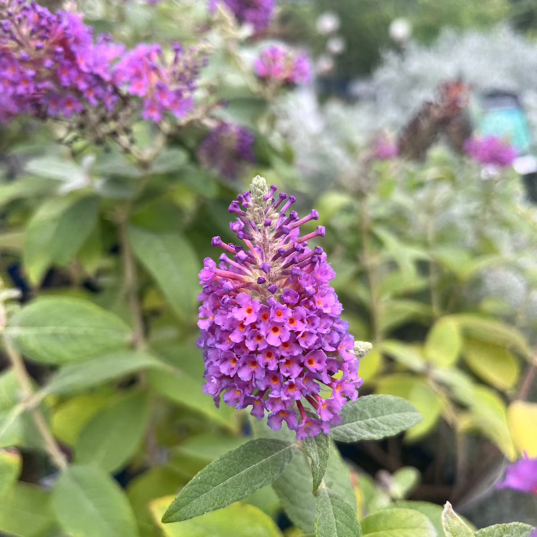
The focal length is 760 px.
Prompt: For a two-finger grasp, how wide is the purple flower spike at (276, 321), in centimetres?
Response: About 5.4cm.

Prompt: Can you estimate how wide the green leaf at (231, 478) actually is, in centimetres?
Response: About 1.8cm.

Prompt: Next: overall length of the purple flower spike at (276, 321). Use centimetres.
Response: I'd put the purple flower spike at (276, 321) at 10.0cm.

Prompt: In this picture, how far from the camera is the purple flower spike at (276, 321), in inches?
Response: Depth: 11.1in.

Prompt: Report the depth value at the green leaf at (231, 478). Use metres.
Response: The depth is 0.288m.

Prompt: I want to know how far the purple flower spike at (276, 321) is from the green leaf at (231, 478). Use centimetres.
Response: Straight line: 6.3cm.

